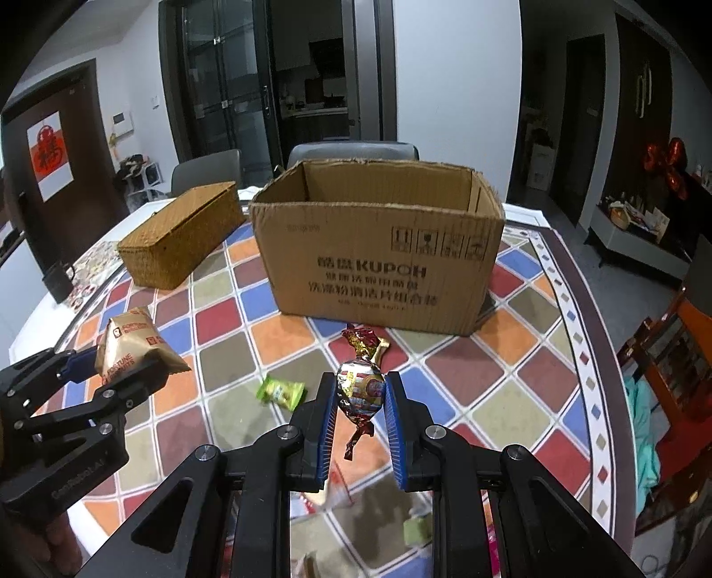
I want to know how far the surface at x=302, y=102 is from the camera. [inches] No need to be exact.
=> 116 in.
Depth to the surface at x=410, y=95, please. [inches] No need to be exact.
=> 39 in.
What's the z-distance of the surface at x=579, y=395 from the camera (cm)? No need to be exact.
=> 22 cm.
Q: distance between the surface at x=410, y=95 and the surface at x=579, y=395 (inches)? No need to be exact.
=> 52 in.
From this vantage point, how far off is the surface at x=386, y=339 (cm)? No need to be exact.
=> 30 cm.
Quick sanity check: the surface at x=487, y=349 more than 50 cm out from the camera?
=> No.
